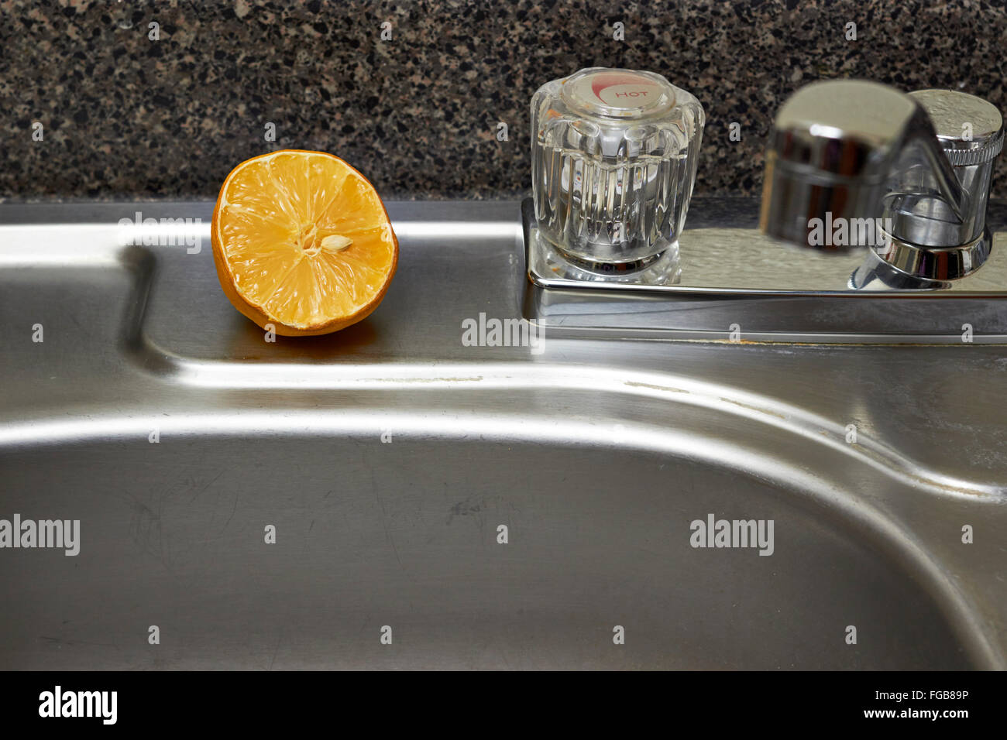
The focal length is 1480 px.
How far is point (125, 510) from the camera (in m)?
0.468
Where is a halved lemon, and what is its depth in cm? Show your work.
Pixel: (301, 241)
Opposite edges: (232, 169), (369, 312)
Span in pixels = √((369 − 232)² + (312 − 169)²) = 198 px
True span ≈ 6.4 cm
Depth = focal length × true span / span in pixels = 1480 × 6.4 / 198 = 47.8 cm
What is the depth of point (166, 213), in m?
0.535
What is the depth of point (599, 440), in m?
0.471
